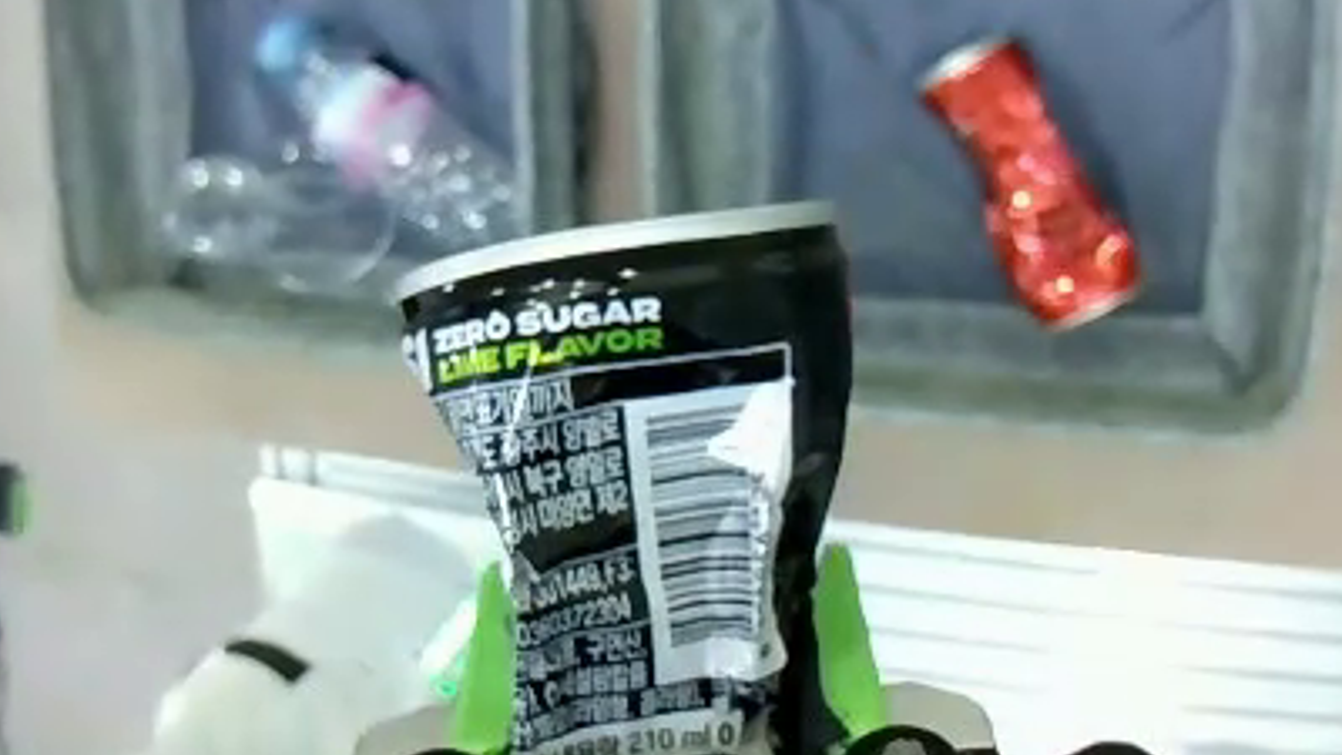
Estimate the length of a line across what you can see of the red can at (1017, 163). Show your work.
Actual size ≈ 12.6 cm
Opposite edges: (955, 51), (1099, 312)
Apparent size = √((1099 − 955)² + (312 − 51)²) = 298 px
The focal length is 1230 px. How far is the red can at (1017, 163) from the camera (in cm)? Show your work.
Depth = focal length × actual size ÷ apparent size = 1230 × 12.6 ÷ 298 = 52.0 cm
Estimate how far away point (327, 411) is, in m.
0.699
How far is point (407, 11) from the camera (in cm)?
61.2
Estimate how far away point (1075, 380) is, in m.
0.550
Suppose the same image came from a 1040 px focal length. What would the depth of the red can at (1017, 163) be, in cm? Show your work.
Depth = focal length × actual size ÷ apparent size = 1040 × 12.6 ÷ 298 = 44.0 cm
